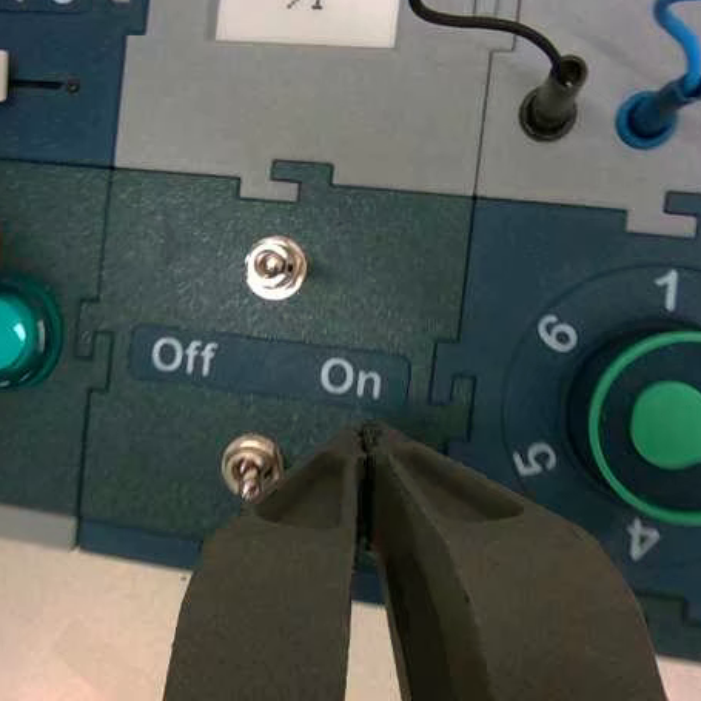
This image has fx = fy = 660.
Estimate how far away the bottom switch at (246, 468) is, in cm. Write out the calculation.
Real size: about 1.8 cm
Endpoints: (227, 488), (273, 442)
Apparent size = sqrt((273 - 227)^2 + (488 - 442)^2) = 65 px
Distance from the camera = focal length * real size / apparent size = 660 * 1.8 / 65 = 18.3 cm
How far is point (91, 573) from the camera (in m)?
0.279
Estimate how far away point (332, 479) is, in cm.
10.4
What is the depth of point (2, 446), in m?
0.189
